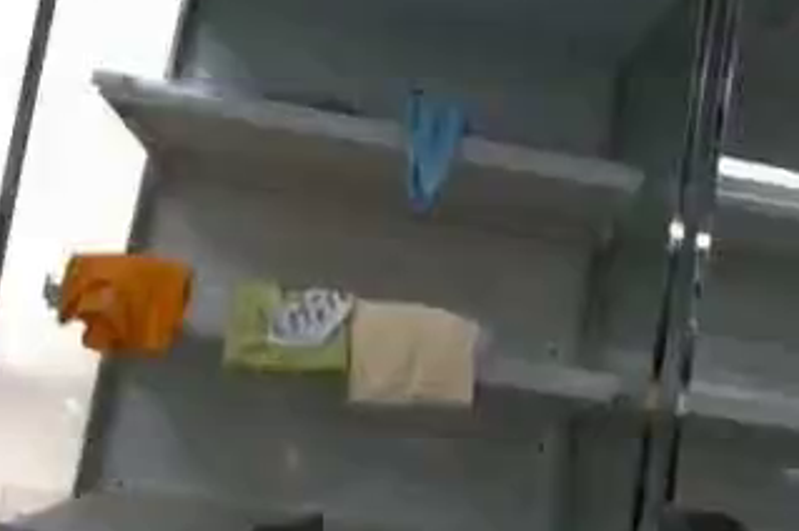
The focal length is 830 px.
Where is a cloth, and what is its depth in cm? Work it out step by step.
Position in the image: (417, 341)
Endpoints: (350, 352), (475, 358)
Apparent span = √((475 − 350)² + (358 − 352)²) = 125 px
Physical span ≈ 18.9 cm
Depth = focal length × physical span / apparent span = 830 × 18.9 / 125 = 125.5 cm
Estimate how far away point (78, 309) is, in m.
1.22
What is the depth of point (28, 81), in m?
1.14
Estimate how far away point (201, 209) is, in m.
1.64
